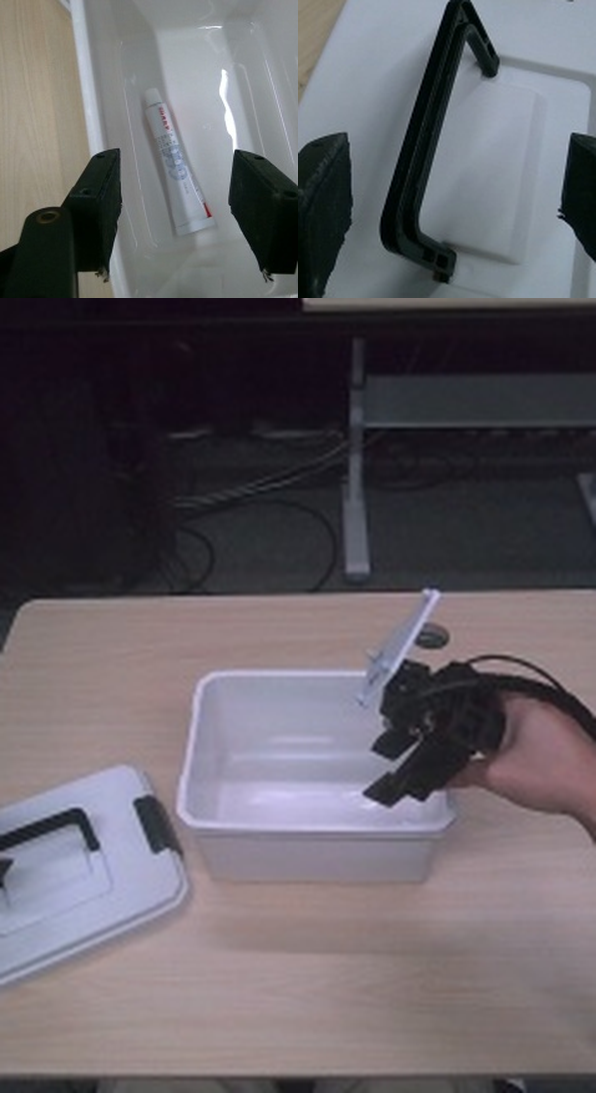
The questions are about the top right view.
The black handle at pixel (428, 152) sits 5 in from the camera.
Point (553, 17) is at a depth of 8 in.
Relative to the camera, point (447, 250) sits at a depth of 6 in.
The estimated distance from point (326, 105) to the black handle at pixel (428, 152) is 3 in.
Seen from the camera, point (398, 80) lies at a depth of 7 in.
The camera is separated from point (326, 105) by 7 in.
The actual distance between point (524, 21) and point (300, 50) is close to 5 in.
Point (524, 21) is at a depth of 8 in.
